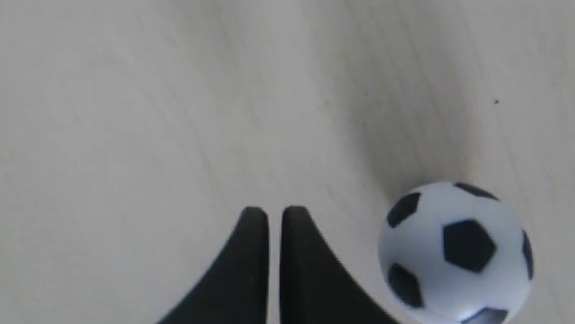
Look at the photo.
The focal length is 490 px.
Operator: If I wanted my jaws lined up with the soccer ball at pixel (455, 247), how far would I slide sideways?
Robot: 3.7 centimeters right
